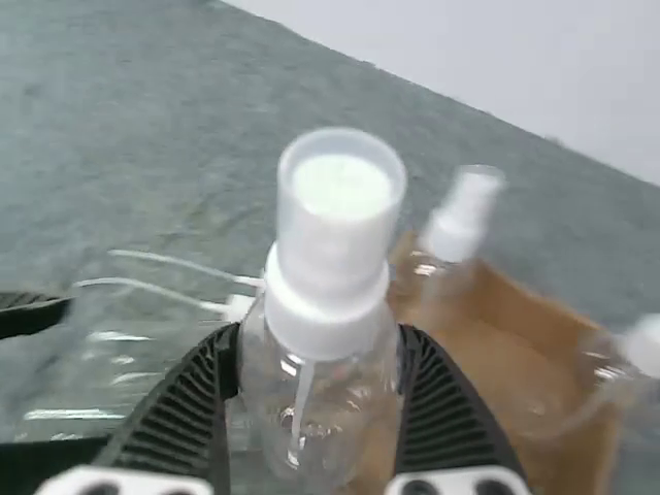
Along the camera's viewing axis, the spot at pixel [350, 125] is 437 mm out.
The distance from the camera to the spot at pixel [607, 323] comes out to 359 mm.
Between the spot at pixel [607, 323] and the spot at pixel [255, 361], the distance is 336 mm.
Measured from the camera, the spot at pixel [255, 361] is 113 mm away.
